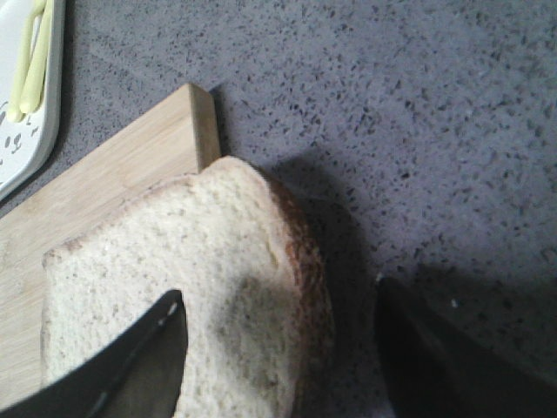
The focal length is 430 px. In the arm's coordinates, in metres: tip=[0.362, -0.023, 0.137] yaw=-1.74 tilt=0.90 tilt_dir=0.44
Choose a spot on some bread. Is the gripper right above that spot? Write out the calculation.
Bread: pixel (221, 234)
Where the gripper would land: (297, 317)
Offset right in the picture ≈ -0.028 m
Offset up in the picture ≈ 0.028 m
Picture right, in the arm's axes = (cos(yaw), sin(yaw)) = (cos(-1.74), sin(-1.74)) = (-0.168, -0.986)
Picture up, in the arm's axes = (-sin(yaw), cos(yaw)) = (0.986, -0.168)
Move = offset right · picture right + offset up · picture up = -0.028 · (-0.168, -0.986) + 0.028 · (0.986, -0.168) = (0.032, 0.023) m
New position = tip + move = (0.362, -0.023) + (0.032, 0.023) = (0.394, 0.000) m
Length of the move = √(0.032² + 0.023²) = 0.039 m
Lined up (within 0.02 m)? 0.039 ≥ 0.02, so no
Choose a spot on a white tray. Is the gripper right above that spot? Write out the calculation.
White tray: pixel (33, 145)
Where the gripper would land: (297, 317)
Offset right in the picture ≈ -0.254 m
Offset up in the picture ≈ 0.141 m
Picture right, in the arm's axes = (cos(yaw), sin(yaw)) = (cos(-1.74), sin(-1.74)) = (-0.168, -0.986)
Picture up, in the arm's axes = (-sin(yaw), cos(yaw)) = (0.986, -0.168)
Move = offset right · picture right + offset up · picture up = -0.254 · (-0.168, -0.986) + 0.141 · (0.986, -0.168) = (0.182, 0.227) m
New position = tip + move = (0.362, -0.023) + (0.182, 0.227) = (0.544, 0.204) m
Length of the move = √(0.182² + 0.227²) = 0.291 m
Lined up (within 0.02 m)? 0.291 ≥ 0.02, so no
